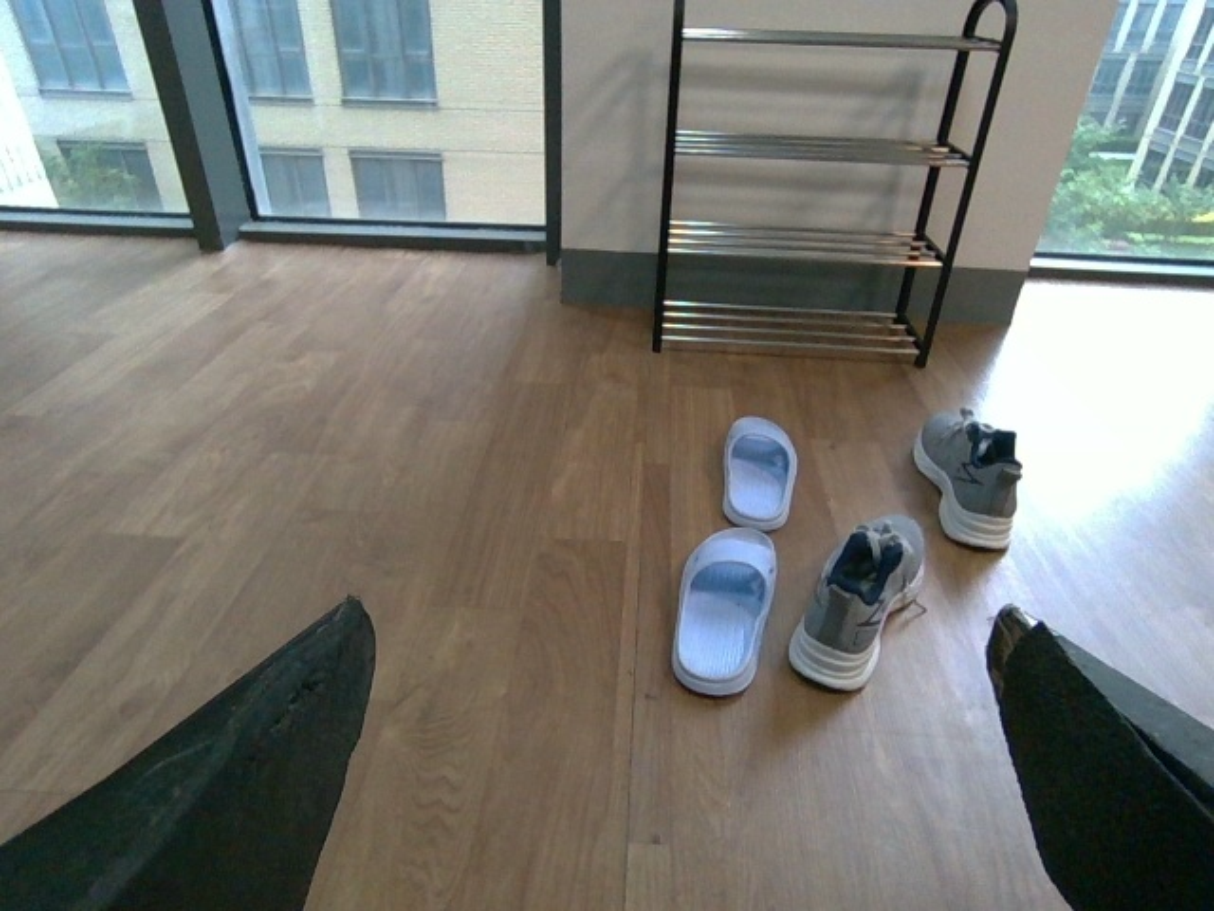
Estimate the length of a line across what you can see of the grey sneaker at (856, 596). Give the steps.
True size ~ 7.3 cm
Opposite edges: (821, 577), (887, 614)
Apparent size = sqrt((887 - 821)**2 + (614 - 577)**2) = 76 px
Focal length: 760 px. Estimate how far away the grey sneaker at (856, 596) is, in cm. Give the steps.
Depth = focal length * true size / apparent size = 760 * 7.3 / 76 = 73.0 cm
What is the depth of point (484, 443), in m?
1.128
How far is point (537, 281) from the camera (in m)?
1.732
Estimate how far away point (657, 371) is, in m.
1.344
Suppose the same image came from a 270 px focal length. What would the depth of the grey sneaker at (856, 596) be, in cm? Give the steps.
Depth = focal length * true size / apparent size = 270 * 7.3 / 76 = 25.9 cm
